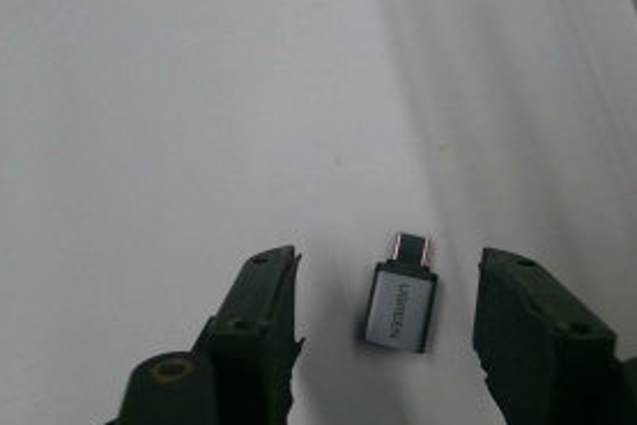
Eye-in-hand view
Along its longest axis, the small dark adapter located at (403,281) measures 2.6 centimetres.
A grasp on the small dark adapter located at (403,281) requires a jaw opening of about 1.3 centimetres.
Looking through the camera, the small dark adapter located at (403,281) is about 11.3 centimetres away.
